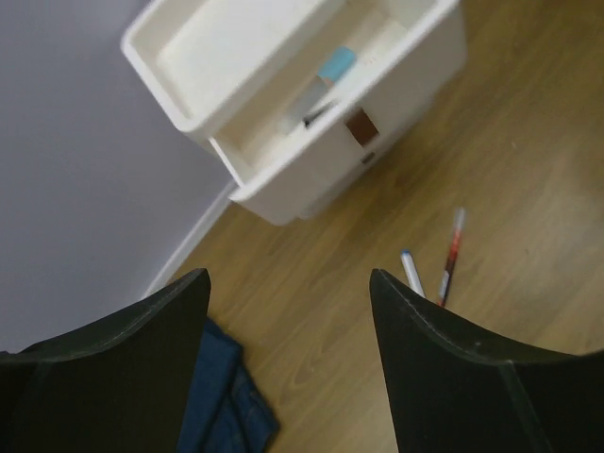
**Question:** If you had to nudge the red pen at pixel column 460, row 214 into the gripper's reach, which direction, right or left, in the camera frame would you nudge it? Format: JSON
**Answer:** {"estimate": "left"}

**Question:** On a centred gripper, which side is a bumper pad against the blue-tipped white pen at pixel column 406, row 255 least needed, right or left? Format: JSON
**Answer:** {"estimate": "left"}

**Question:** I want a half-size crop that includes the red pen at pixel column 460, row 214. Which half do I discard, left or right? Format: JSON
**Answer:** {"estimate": "left"}

